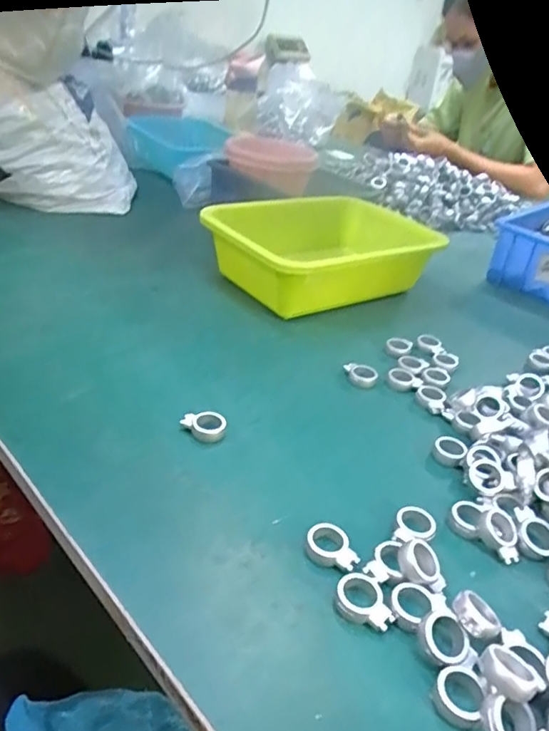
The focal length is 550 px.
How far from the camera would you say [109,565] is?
1.033 feet

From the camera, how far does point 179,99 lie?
131.2 cm

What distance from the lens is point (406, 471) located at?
0.414 m

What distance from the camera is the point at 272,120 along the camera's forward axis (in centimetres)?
140.0

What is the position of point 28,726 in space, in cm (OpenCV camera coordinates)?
(-17.1, 25.0, 37.8)

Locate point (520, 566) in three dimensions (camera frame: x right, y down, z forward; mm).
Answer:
(156, 128, 347)

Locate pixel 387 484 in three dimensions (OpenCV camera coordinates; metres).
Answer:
(0.082, 0.087, 0.397)

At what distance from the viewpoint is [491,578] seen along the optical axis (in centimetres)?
33.8

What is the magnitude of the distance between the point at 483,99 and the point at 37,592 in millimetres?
1577

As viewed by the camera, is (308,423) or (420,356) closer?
(308,423)

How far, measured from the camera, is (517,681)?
0.257 m

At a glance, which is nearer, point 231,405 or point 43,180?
point 231,405

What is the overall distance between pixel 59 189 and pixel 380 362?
0.536 meters

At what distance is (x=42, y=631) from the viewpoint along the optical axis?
101.7cm

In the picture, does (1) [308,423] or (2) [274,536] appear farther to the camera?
(1) [308,423]

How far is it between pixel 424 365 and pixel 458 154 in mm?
956

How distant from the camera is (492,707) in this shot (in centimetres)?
25.2

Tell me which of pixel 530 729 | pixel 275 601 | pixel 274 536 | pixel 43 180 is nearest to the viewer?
pixel 530 729

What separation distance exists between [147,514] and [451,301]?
51.2cm

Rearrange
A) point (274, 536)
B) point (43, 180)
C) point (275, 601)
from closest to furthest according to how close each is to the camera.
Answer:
point (275, 601) < point (274, 536) < point (43, 180)

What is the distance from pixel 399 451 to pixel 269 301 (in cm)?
24.2

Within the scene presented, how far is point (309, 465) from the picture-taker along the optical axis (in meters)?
0.403

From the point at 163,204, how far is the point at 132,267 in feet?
0.951
